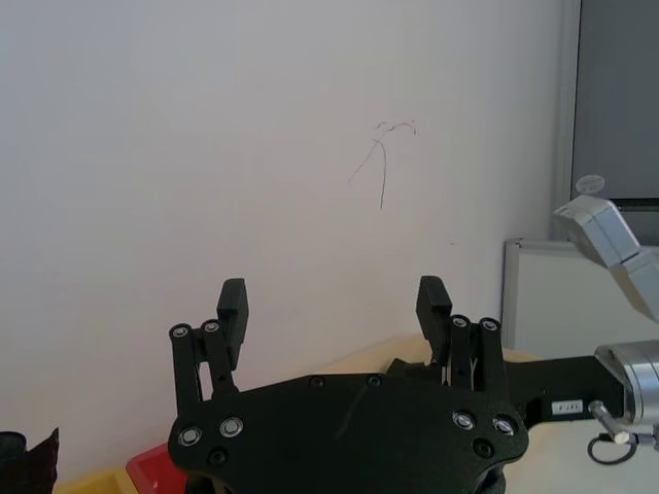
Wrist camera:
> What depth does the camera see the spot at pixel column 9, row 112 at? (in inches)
13.5in
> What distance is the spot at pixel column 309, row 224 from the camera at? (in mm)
572mm
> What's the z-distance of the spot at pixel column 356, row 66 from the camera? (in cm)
60.4cm
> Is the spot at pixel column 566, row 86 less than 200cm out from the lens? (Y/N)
Y
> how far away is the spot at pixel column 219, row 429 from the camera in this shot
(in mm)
100mm
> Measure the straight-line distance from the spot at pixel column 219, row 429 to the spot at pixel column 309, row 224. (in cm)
48.0cm
